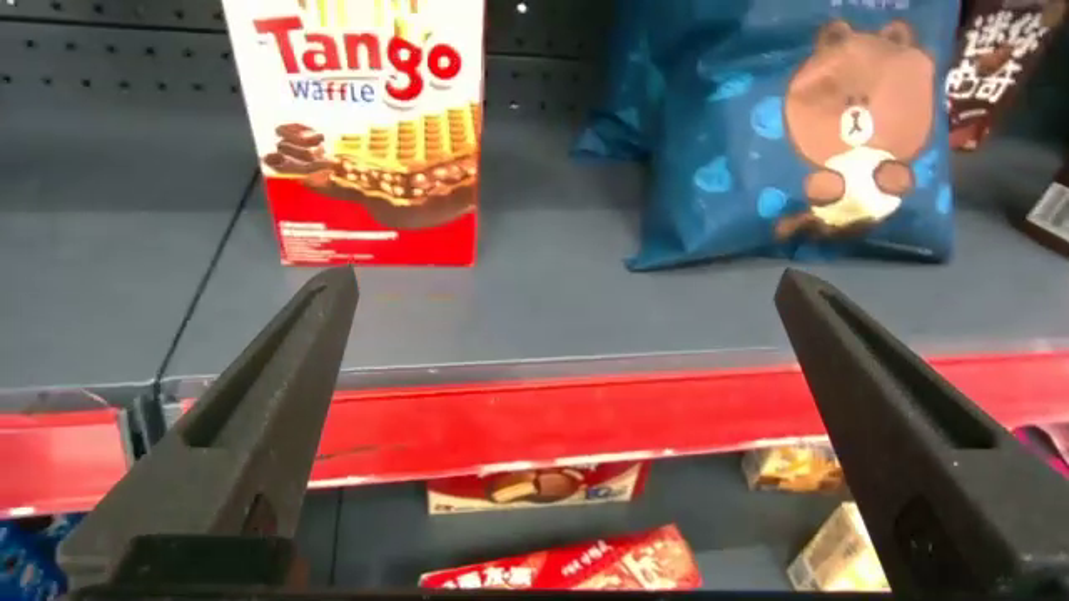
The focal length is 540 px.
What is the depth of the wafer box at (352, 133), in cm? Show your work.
Real size ≈ 9.7 cm
Edges: (253, 133), (480, 133)
Apparent size = 480 - 253 = 227 px
Depth = focal length × real size / apparent size = 540 × 9.7 / 227 = 23.1 cm
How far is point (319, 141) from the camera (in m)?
0.234
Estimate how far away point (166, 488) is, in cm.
6.6
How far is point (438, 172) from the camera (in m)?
0.247
